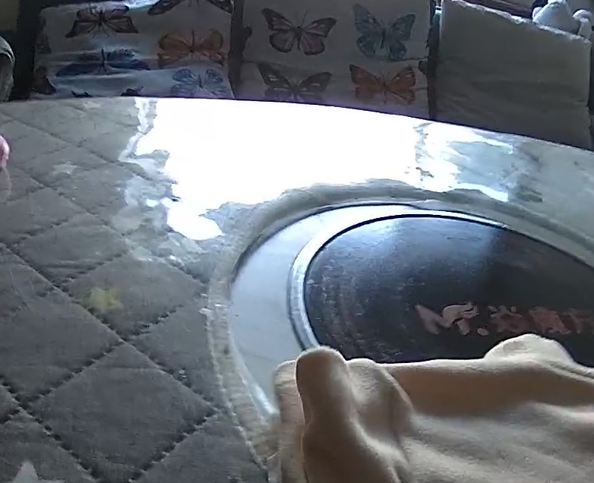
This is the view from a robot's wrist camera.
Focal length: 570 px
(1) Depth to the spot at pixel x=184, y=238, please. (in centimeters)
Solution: It's about 30.9 cm away.
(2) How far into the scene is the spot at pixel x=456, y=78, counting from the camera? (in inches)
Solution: Looks like 71.2 in.
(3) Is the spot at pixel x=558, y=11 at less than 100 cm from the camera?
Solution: No
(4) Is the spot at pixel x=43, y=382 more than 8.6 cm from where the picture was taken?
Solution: Yes
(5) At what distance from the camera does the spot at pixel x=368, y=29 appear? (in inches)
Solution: Close to 67.0 in.
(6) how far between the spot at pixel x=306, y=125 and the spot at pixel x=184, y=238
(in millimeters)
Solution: Somewhere around 235 mm.
